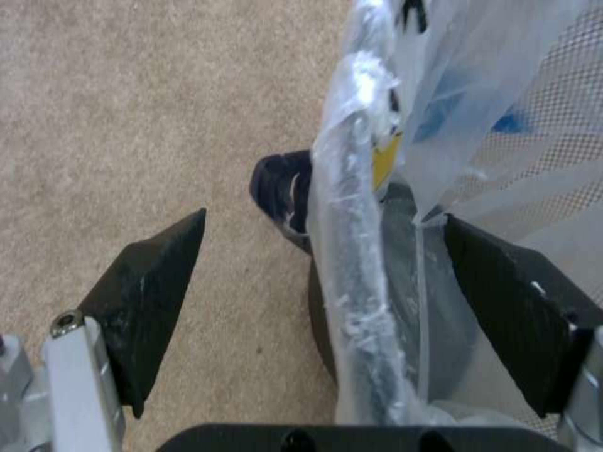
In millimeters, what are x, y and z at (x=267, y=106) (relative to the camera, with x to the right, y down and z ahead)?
(-40, -111, 368)

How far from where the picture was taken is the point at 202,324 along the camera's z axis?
0.32 m

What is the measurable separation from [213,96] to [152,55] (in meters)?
0.09

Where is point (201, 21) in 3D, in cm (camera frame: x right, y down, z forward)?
(-12.5, -19.6, 38.2)

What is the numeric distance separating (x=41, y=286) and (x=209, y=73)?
0.818ft

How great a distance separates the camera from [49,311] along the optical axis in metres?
0.31

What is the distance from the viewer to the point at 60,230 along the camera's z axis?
0.32 meters

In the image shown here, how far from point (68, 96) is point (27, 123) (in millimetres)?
49

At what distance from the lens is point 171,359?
12.20 inches

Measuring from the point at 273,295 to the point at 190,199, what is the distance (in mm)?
122

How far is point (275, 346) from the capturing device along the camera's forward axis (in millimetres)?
322

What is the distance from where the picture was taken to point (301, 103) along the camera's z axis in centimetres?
37.4

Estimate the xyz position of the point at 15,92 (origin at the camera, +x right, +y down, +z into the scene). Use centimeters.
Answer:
(-33.2, -11.9, 35.0)

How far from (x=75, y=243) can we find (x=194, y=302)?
135 mm

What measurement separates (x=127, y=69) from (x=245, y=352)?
0.28m

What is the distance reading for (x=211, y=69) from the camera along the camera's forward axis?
0.37 metres

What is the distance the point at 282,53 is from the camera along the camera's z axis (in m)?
0.38

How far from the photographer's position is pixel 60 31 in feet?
1.20

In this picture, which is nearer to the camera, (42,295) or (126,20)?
(42,295)
